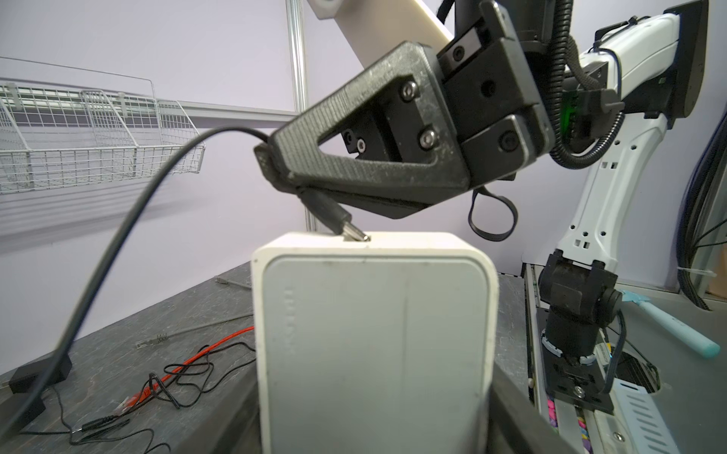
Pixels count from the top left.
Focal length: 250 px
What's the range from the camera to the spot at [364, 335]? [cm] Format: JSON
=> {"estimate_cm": 7.2}
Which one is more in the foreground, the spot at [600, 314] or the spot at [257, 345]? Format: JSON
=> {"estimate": "spot at [257, 345]"}
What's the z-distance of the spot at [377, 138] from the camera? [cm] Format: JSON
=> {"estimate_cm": 12.6}
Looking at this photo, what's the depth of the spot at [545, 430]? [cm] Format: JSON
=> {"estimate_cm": 6.5}
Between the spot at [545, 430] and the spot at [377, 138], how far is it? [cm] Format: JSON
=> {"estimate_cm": 11.5}
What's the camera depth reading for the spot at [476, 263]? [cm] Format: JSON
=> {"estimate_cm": 6.9}
